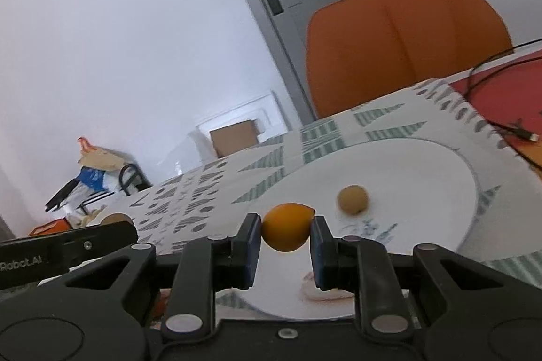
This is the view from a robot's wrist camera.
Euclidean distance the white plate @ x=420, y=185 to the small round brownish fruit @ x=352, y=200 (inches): 2.4
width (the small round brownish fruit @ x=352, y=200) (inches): 1.1
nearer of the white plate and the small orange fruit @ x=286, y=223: small orange fruit
